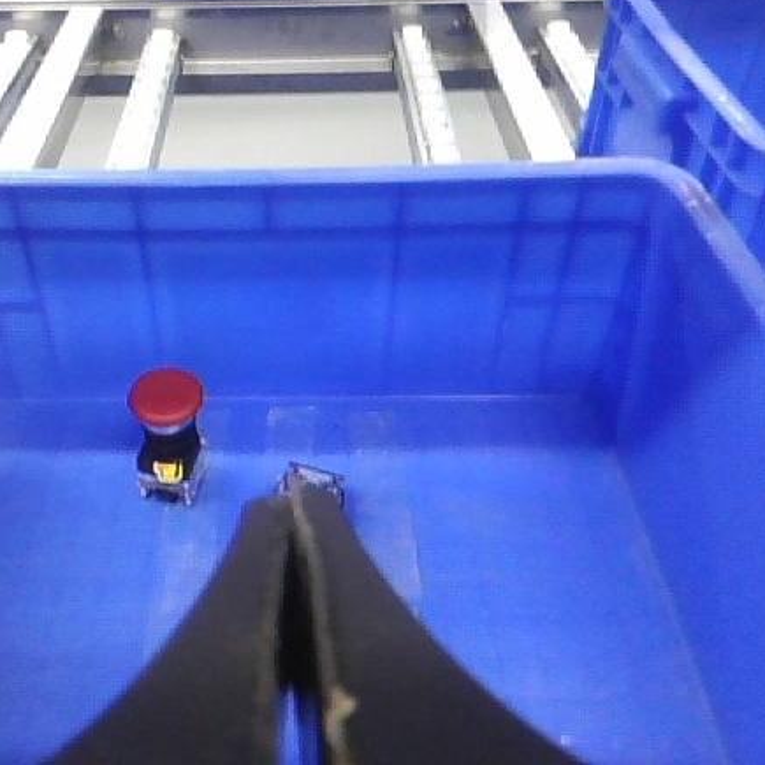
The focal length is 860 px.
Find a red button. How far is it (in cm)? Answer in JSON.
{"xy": [164, 396], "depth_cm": 43.6}
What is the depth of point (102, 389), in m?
0.525
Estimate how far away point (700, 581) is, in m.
0.393
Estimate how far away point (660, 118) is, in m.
0.547
